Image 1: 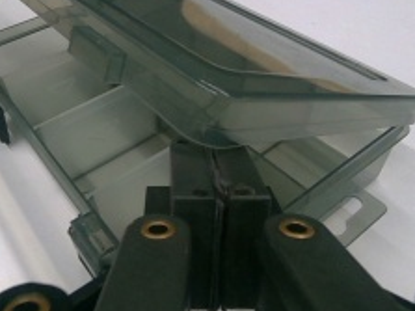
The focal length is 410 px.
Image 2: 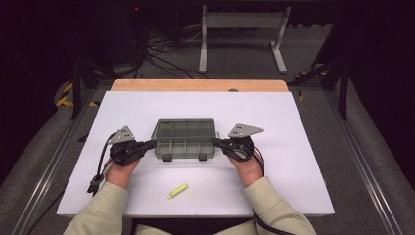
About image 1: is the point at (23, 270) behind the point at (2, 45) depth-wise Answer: nope
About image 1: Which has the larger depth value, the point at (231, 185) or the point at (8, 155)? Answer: point at (8, 155)
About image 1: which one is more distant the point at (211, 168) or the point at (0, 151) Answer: point at (0, 151)
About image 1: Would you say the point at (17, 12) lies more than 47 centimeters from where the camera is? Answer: nope
